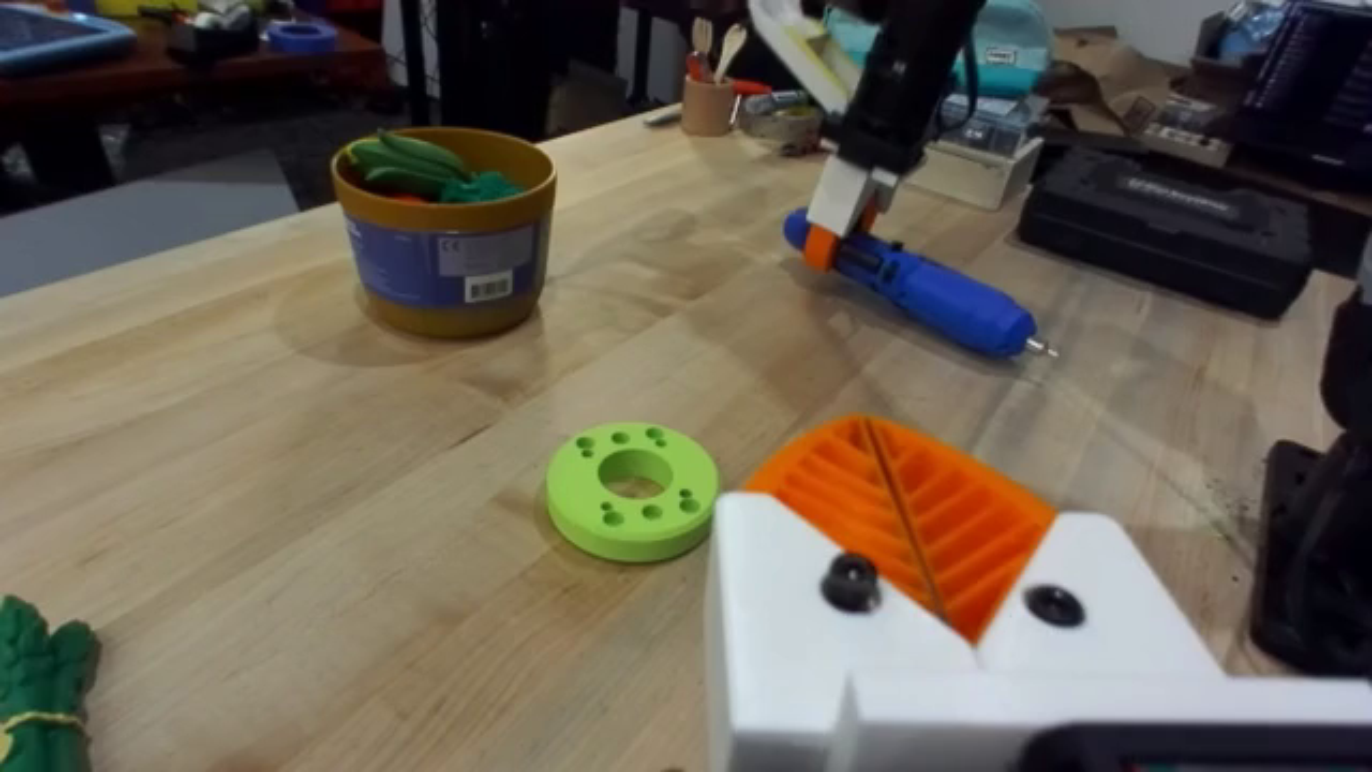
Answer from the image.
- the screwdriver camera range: 51.9 cm
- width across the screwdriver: 4.3 cm
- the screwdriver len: 17.0 cm
